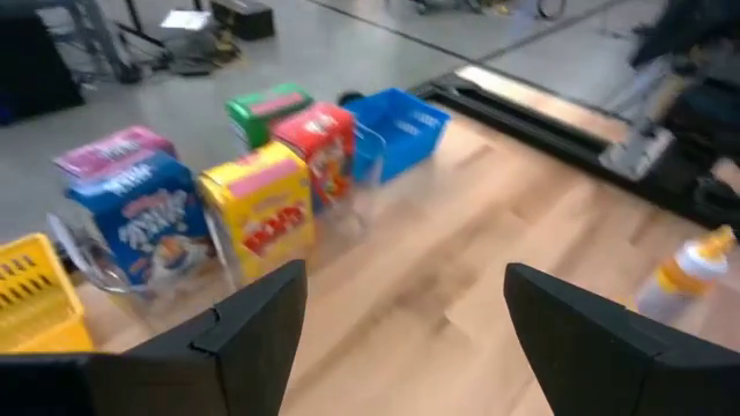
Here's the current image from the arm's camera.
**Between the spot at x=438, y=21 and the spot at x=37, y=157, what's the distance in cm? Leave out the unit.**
332.5

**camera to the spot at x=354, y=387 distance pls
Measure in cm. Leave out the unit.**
29.4

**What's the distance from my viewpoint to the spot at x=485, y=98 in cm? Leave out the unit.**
63.5

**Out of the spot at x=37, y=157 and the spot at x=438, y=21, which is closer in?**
spot at x=37, y=157

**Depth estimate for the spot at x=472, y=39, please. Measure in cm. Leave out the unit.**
327.9

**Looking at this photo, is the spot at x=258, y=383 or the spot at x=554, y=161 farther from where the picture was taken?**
spot at x=554, y=161

